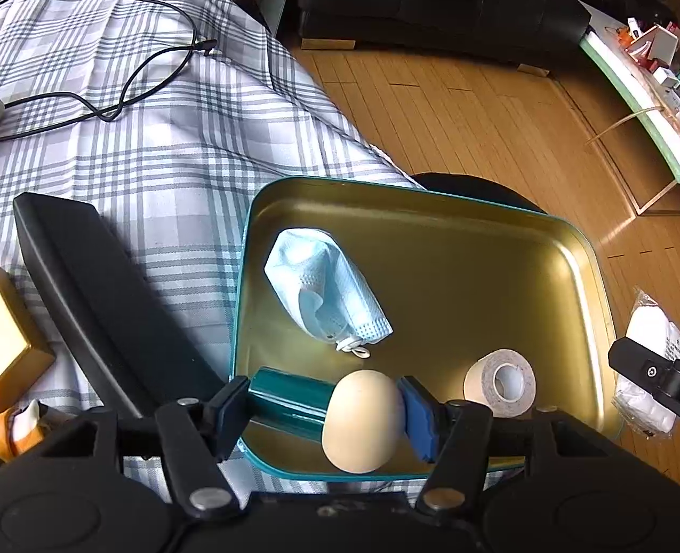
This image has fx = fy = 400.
[INFO] viewer distance to the spot at [448, 54] (inches): 45
[INFO] straight-line distance the spot at [448, 54] to the spot at [16, 167] (inches): 50
[INFO] the spot at [557, 99] observed depth (inches): 47
[INFO] the spot at [481, 23] rearward offset from the spot at [415, 191] (inches): 26
[INFO] the spot at [161, 490] distance to camera (inches): 7
